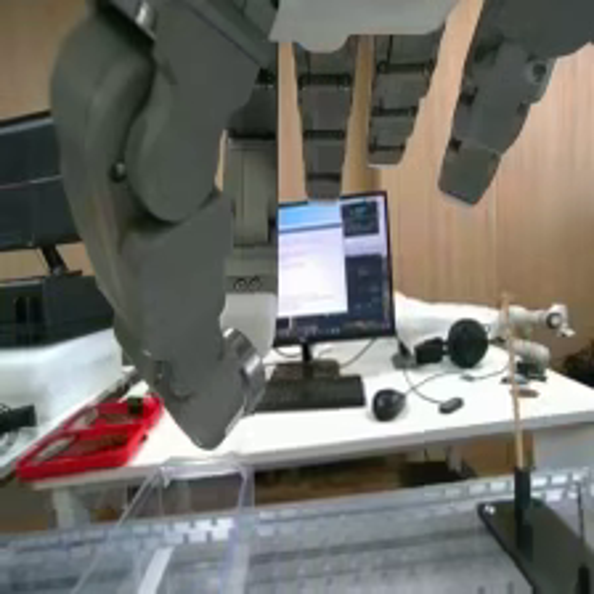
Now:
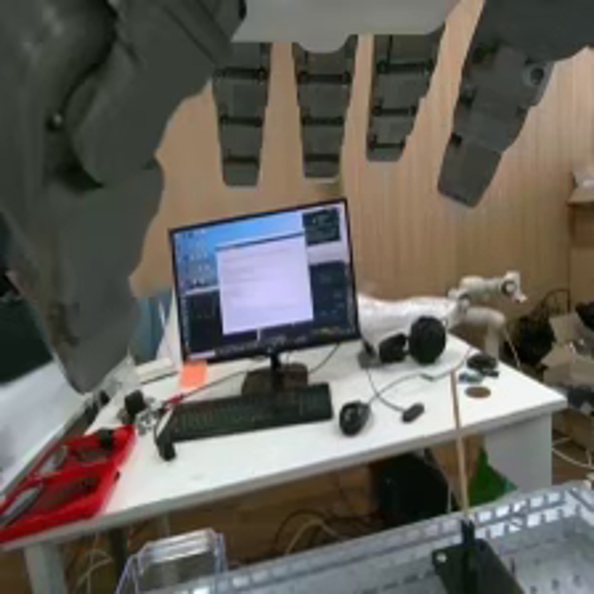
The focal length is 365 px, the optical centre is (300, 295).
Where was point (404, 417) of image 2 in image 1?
[441, 409]
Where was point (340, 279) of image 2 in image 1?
[377, 273]
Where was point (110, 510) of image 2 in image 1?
[136, 464]
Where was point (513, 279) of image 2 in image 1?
[558, 312]
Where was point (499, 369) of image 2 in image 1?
[548, 375]
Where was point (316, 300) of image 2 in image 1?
[351, 293]
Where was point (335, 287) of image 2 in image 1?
[371, 281]
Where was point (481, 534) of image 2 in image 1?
[535, 494]
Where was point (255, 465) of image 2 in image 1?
[283, 439]
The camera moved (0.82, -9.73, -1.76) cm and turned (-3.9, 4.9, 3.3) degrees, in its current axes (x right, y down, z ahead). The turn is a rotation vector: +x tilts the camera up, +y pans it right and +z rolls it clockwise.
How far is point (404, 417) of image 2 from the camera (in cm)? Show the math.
Same point in image 1: (441, 409)
Lens distortion: small, but non-square pixels can throw off triangulation
Depth by eye ≈ 83.3 cm
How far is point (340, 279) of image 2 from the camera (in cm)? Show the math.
Same point in image 1: (377, 273)
Lens distortion: small
Corrected for the turn = (377, 273) rotated by (3.9, -4.9, -3.3) degrees = (343, 245)
Parallax in y = 245 - 279 = -34 px
Pixels from centre = 245 - 295 = -50 px
Depth = (focal length × move down - pixels from centre × move ahead) / parallax = (365 × (-9.73) - (-50) × (-1.76)) / (-34) = (-3551.45 - 88) / (-34) = -3639.45 / (-34) = 107.0 cm
